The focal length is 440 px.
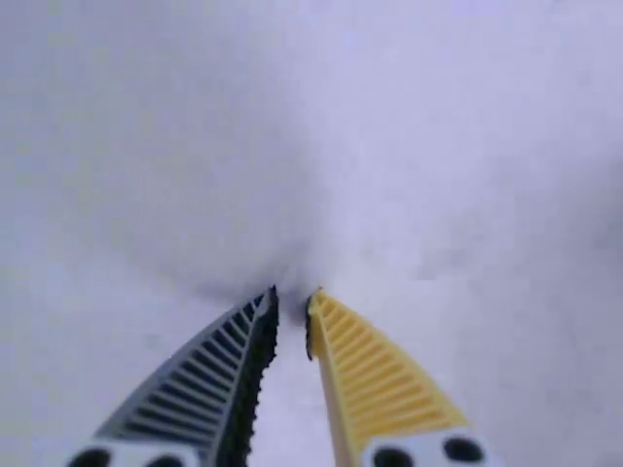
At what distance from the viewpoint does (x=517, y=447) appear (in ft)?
0.499

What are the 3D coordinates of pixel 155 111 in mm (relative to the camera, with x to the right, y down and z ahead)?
(-43, -34, 121)

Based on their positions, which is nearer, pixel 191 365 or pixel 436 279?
pixel 191 365

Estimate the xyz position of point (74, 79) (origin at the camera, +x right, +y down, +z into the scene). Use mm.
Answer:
(-64, -42, 118)

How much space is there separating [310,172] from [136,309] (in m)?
0.067

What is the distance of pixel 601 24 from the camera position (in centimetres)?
12.4

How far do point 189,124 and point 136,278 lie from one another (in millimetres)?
49

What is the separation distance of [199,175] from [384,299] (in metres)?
0.067

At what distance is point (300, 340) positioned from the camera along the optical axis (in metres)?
0.139

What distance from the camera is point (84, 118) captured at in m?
0.120

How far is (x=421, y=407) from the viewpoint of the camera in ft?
0.289

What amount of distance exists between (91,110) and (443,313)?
0.391 feet

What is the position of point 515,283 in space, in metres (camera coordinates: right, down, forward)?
(0.064, 0.015, 0.140)

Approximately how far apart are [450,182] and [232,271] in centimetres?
7.1

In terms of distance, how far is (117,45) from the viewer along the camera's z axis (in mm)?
117

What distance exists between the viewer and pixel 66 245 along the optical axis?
128 millimetres

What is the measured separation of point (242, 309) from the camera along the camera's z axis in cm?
11.7

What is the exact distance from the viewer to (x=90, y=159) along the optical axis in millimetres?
123

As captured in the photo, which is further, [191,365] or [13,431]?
[13,431]

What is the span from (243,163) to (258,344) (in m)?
0.051
